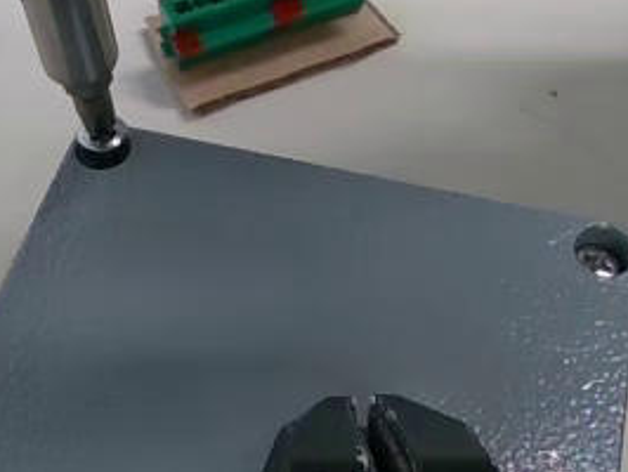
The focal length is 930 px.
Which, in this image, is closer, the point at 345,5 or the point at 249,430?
the point at 249,430

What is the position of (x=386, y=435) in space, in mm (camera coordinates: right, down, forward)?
(7, 20, 90)

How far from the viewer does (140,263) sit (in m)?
0.115

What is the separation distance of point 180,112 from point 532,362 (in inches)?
4.67

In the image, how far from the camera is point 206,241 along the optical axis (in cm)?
11.8

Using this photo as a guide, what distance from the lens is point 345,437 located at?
8.7cm

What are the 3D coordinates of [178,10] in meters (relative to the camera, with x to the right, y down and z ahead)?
(-0.028, -0.046, 0.199)

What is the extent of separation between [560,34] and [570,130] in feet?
0.098

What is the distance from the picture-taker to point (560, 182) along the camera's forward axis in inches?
7.91

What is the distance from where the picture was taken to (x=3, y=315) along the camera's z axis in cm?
11.1

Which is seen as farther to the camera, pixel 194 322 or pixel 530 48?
pixel 530 48

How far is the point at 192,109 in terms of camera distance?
204mm

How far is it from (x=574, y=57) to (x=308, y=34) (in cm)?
6.2

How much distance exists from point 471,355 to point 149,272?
0.040m

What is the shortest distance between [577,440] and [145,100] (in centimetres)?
13.6

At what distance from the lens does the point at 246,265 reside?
0.380ft

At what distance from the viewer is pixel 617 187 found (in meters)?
0.200

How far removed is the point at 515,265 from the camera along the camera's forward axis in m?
0.119

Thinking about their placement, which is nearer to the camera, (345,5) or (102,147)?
(102,147)

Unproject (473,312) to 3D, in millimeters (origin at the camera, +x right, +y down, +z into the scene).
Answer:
(19, 10, 115)
